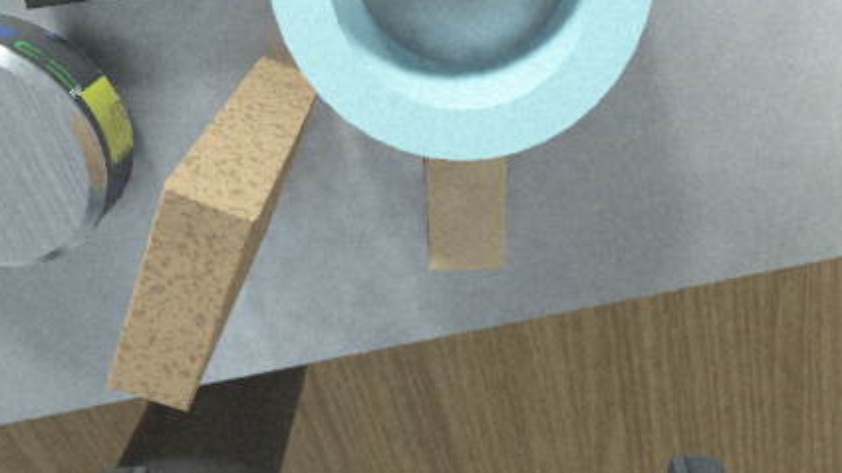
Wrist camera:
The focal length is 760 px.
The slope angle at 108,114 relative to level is 90 deg.
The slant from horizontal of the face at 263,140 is 90 deg.
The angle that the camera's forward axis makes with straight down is 29 deg.
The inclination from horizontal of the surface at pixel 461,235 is 0 deg.
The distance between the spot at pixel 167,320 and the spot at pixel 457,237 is 12 cm.
